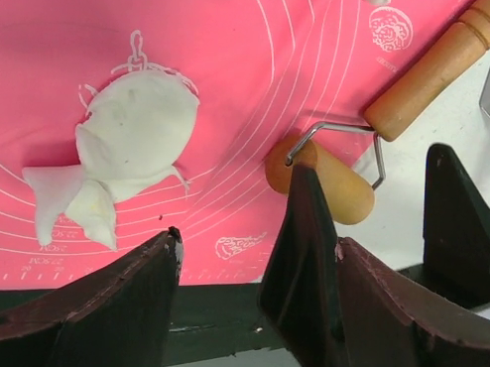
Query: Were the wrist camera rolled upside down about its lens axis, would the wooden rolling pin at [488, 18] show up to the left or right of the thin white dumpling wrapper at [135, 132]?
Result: left
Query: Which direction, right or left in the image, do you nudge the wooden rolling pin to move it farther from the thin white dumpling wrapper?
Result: right
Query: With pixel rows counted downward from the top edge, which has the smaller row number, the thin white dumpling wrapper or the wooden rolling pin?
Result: the wooden rolling pin
